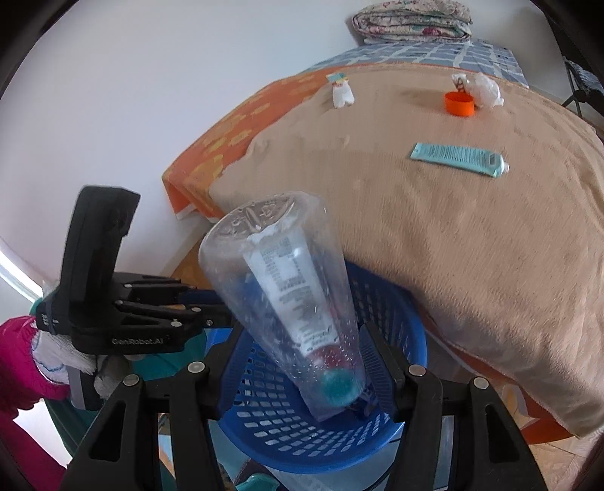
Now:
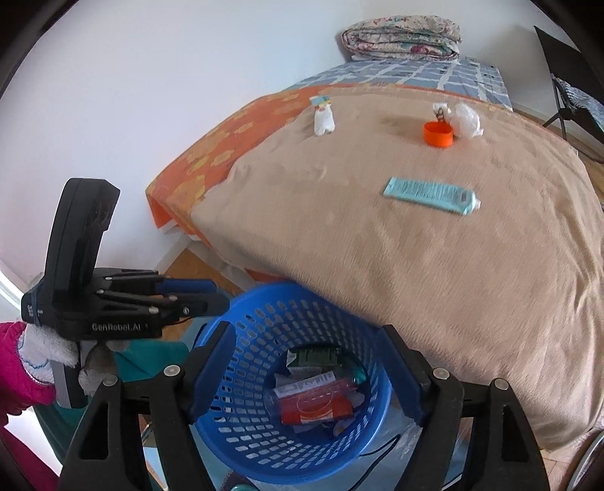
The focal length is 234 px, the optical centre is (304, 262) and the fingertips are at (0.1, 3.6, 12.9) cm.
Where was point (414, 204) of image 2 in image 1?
[443, 166]
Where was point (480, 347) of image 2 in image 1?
[522, 313]
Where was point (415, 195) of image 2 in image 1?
[443, 158]
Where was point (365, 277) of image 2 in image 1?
[398, 238]
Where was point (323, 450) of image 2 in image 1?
[347, 437]
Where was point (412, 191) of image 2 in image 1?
[439, 154]
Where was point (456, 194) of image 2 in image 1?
[485, 157]
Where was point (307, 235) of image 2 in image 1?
[334, 201]
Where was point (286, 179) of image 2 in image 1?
[307, 149]
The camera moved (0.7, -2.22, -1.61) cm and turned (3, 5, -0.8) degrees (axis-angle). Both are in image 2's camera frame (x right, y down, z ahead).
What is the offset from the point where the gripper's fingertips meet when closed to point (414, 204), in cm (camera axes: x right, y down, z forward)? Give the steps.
Match in image 1: (443, 166)
Lens distortion: too large to triangulate
Depth: about 22.5 cm
Right of the camera: about 11.8 cm
Down from the camera: about -6.2 cm
From the fingertips = (right, down, depth) - fingertips = (11.8, -6.2, 22.5) - (0.1, 3.6, 12.9) = (11.7, -9.8, 9.6) cm
Would closing now pinch that exact spot? no
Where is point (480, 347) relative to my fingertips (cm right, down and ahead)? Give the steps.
Match in image 1: (522, 313)
Lens distortion: too large to triangulate
Depth: about 13.8 cm
Right of the camera: about 14.2 cm
Down from the camera: about 6.8 cm
From the fingertips = (right, down, depth) - fingertips = (14.2, 6.8, 13.8) - (0.1, 3.6, 12.9) = (14.1, 3.2, 0.9) cm
Would closing now pinch that exact spot? no
